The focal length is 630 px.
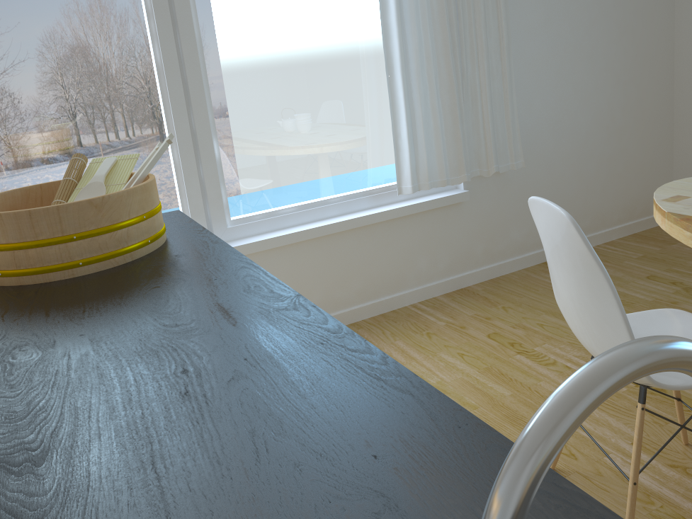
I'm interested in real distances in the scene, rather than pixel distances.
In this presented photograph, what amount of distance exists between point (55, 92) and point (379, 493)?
7.94 ft

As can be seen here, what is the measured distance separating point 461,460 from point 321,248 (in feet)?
8.28

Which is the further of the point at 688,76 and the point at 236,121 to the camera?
the point at 688,76

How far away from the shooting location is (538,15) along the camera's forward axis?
3315 millimetres

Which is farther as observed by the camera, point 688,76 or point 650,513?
point 688,76

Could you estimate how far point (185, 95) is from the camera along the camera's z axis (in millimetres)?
2689

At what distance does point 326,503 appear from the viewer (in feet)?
1.63

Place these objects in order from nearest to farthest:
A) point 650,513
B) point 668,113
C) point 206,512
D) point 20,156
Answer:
1. point 206,512
2. point 650,513
3. point 20,156
4. point 668,113

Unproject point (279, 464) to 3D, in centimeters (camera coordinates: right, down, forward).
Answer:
(-6, 17, 55)

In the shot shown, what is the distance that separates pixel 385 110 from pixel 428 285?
3.13ft

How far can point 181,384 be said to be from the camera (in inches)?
28.1

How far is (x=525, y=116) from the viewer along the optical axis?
342cm

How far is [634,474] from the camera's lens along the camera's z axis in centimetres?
156

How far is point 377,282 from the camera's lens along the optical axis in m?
3.22

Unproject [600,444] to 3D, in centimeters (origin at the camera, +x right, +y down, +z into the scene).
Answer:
(82, 59, 205)

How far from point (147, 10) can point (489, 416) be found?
6.80ft

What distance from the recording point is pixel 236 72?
275 centimetres

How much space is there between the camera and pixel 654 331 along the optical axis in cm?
176

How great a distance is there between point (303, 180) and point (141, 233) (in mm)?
1809

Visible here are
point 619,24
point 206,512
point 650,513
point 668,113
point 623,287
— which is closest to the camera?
point 206,512

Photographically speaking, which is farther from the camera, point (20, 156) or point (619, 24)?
point (619, 24)

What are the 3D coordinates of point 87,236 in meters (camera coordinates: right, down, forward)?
(-0.48, -0.04, 1.16)

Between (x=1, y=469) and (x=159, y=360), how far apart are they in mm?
216
